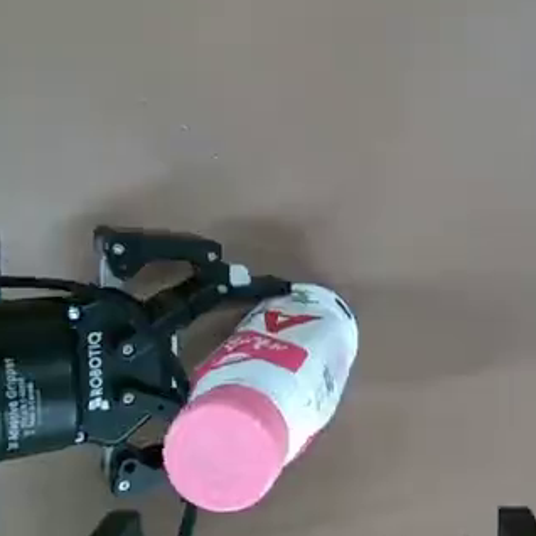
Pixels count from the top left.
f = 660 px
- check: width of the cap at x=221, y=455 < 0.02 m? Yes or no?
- no
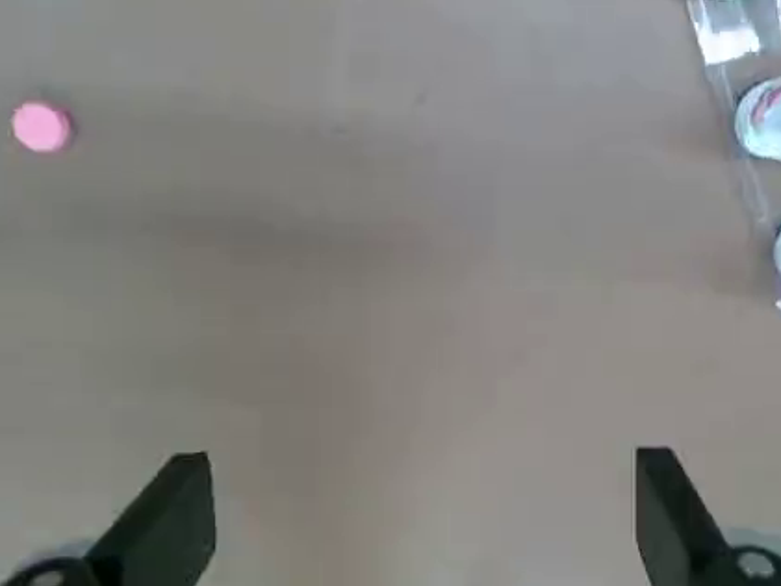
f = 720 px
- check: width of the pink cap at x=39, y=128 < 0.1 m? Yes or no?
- yes
